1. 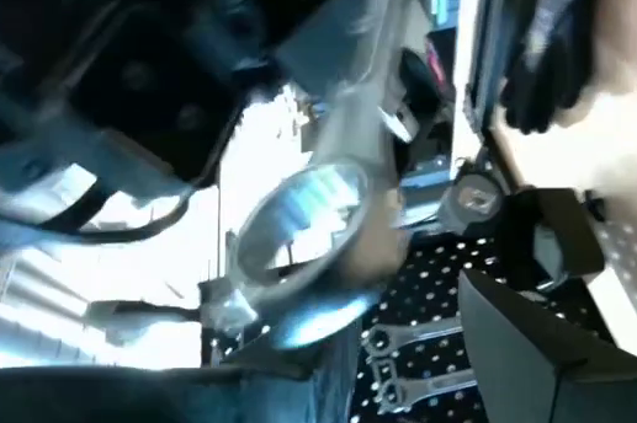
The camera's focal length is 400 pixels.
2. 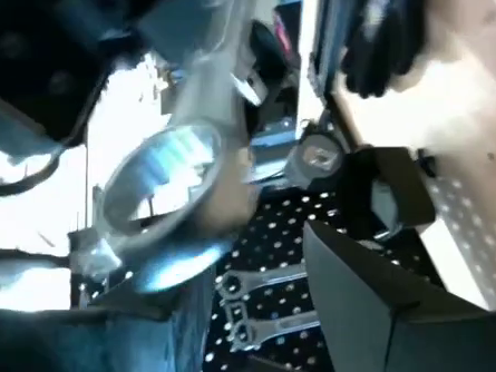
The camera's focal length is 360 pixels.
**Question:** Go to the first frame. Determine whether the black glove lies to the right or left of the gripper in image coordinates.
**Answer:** Right

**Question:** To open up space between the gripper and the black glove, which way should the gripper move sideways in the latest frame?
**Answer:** Left

